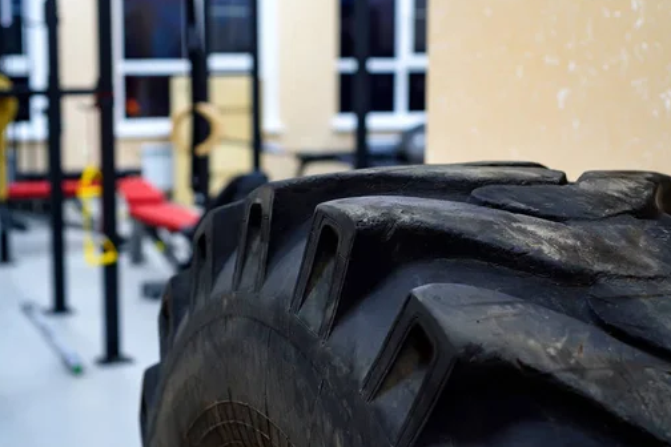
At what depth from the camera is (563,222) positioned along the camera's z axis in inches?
21.4

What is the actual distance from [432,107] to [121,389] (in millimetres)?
2164

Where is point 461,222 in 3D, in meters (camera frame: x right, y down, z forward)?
(0.06, 0.00, 0.52)

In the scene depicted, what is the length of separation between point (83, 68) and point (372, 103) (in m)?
2.75

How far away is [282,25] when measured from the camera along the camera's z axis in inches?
344

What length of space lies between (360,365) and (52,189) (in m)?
3.76

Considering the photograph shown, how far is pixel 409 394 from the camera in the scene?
46 cm

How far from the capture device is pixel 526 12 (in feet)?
3.51

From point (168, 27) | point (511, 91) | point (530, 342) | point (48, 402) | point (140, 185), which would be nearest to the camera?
point (530, 342)

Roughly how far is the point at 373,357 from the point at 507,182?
0.18 m

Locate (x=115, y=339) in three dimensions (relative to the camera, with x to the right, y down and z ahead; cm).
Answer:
(-76, 40, 348)

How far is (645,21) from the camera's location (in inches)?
35.1

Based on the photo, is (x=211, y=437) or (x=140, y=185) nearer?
(x=211, y=437)

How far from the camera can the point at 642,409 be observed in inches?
15.9

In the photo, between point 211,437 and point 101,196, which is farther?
point 101,196

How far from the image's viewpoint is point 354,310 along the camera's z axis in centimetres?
53

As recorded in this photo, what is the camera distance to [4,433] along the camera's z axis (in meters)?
2.74

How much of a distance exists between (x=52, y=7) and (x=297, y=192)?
11.7 ft

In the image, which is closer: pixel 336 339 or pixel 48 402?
pixel 336 339

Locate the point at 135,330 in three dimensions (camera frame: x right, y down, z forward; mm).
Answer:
(-799, 427, 4011)

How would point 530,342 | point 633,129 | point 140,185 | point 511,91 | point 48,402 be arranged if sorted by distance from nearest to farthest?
1. point 530,342
2. point 633,129
3. point 511,91
4. point 48,402
5. point 140,185

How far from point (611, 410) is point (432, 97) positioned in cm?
90

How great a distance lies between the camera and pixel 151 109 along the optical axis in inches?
347
